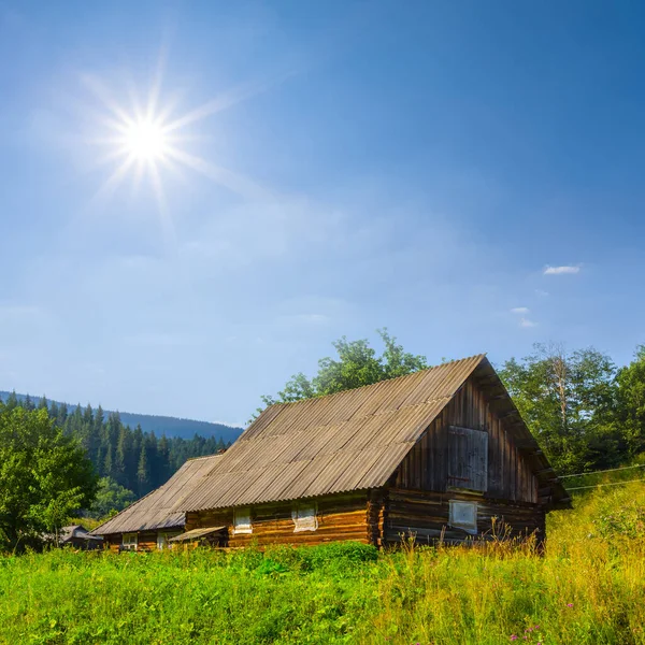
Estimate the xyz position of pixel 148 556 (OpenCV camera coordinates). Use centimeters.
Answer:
(-502, 676, 2094)

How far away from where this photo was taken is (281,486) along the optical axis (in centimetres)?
2598

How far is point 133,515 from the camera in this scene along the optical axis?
39969 mm

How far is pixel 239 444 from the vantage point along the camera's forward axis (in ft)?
109

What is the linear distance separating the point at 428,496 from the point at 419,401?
3537 mm

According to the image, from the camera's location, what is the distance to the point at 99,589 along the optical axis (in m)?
14.5

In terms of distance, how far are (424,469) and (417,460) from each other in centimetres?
42

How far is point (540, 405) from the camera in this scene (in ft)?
169

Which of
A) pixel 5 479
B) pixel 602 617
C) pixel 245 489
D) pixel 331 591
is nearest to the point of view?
pixel 602 617

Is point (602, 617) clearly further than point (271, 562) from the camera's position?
No

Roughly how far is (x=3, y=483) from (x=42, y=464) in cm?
232

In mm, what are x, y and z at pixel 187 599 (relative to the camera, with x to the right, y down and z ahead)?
(-2506, 5141, 13445)

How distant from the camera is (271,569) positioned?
1703cm

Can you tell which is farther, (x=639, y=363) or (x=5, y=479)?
(x=639, y=363)

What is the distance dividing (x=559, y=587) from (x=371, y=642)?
298 cm

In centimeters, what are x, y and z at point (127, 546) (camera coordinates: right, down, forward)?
(-1077, 1237, 3997)

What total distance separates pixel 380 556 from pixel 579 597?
10.6 meters

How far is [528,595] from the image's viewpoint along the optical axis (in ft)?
36.7

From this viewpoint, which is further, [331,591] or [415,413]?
[415,413]

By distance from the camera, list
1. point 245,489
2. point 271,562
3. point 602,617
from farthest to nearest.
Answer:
point 245,489, point 271,562, point 602,617

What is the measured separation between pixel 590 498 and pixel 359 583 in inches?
1365

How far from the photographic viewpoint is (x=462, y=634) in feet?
33.7

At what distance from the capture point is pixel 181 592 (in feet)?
45.9
